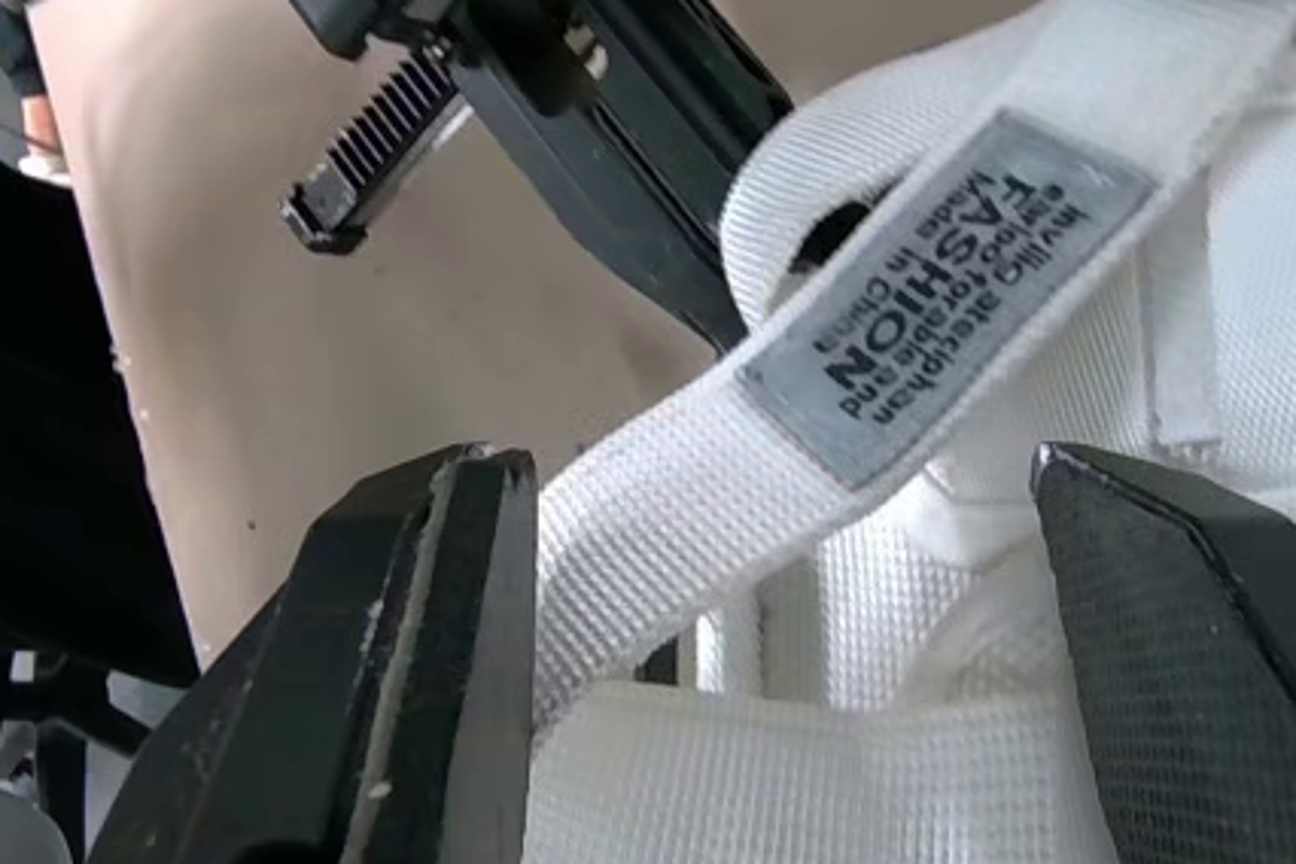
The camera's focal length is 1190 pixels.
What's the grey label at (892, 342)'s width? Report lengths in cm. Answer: Roughly 1.4 cm.
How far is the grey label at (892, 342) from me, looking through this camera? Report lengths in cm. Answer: Roughly 9.9 cm.
